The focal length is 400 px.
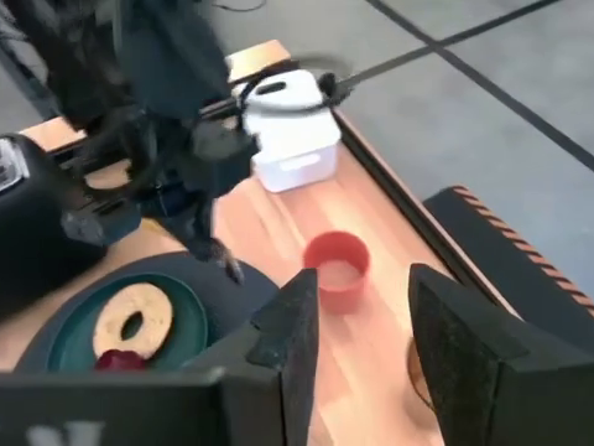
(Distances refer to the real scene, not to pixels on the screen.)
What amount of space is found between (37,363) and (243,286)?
0.276 m

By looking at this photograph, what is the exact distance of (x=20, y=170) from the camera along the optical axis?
0.494 meters

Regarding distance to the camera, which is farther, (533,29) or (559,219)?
(533,29)

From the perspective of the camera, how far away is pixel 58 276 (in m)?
0.589

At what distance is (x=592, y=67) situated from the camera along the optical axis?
2.029 meters

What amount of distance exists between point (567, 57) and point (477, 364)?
2670 mm

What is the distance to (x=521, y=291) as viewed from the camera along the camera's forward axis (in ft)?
4.212

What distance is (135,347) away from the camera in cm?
51.8

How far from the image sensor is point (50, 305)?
59.5 cm

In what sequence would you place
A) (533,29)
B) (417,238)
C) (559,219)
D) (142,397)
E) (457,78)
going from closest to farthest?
1. (142,397)
2. (417,238)
3. (559,219)
4. (457,78)
5. (533,29)

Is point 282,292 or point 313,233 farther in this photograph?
point 313,233

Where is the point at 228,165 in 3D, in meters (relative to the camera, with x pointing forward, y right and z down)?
(0.314, -0.052, -0.044)

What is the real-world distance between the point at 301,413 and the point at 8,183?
1.739 feet

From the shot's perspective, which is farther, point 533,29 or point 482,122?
point 533,29

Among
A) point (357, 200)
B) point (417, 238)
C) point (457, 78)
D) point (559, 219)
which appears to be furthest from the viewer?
point (457, 78)

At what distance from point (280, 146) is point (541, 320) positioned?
1083 millimetres

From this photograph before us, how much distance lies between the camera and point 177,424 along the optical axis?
3.6cm

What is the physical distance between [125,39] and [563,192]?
1769mm

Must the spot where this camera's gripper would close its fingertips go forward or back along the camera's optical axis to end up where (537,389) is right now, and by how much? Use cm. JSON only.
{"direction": "back", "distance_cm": 5.8}

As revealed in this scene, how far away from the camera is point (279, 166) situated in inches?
24.09

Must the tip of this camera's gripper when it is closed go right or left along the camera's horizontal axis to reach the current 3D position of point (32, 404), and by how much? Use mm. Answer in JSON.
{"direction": "left", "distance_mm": 40}

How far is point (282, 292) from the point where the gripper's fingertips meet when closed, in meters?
0.028

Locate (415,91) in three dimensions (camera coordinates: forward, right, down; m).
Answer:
(2.048, 0.610, -0.679)

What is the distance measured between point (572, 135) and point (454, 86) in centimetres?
60.7

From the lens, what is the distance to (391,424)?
1.475 feet

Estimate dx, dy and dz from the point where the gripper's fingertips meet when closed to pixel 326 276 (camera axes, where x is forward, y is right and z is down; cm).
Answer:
(42.1, 2.2, 5.2)

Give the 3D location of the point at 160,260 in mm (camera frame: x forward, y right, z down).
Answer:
(611, -201, 56)
